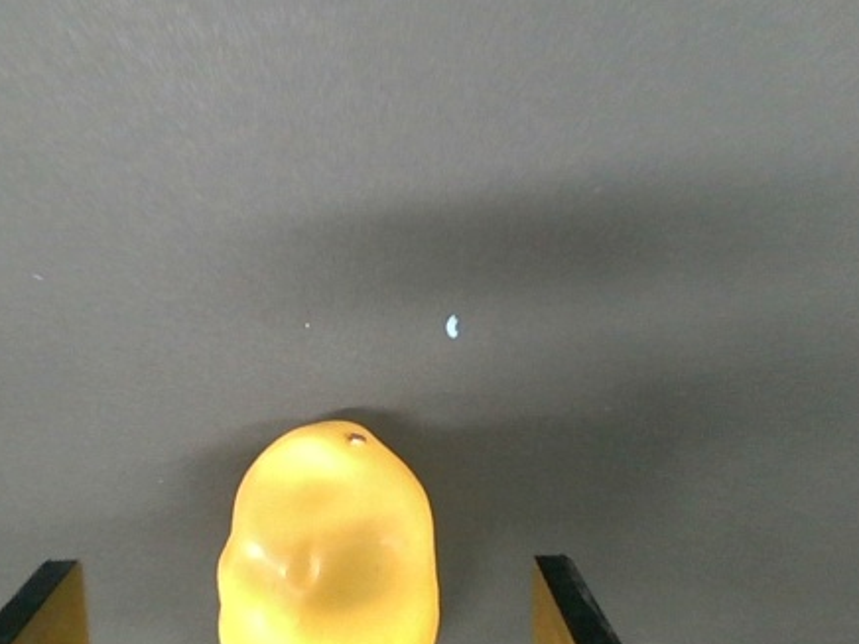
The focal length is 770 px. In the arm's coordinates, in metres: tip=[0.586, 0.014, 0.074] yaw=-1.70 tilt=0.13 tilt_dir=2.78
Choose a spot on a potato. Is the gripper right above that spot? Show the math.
Potato: at (328, 578)
Where the gripper would land: (321, 540)
Offset right in the picture ≈ 0.001 m
Offset up in the picture ≈ -0.009 m
Picture right, in the arm's axes = (cos(yaw), sin(yaw)) = (cos(-1.70), sin(-1.70)) = (-0.129, -0.992)
Picture up, in the arm's axes = (-sin(yaw), cos(yaw)) = (0.992, -0.129)
Move = offset right * picture right + offset up * picture up = 0.001 * (-0.129, -0.992) + (-0.009) * (0.992, -0.129) = (-0.009, 0.000) m
Goal = tip + move = (0.586, 0.014) + (-0.009, 0.000) = (0.577, 0.014) m
Distance to move = sqrt((-0.009)^2 + 0.000^2) = 0.009 m
Lined up (within 0.02 m)? 0.009 < 0.02, so yes
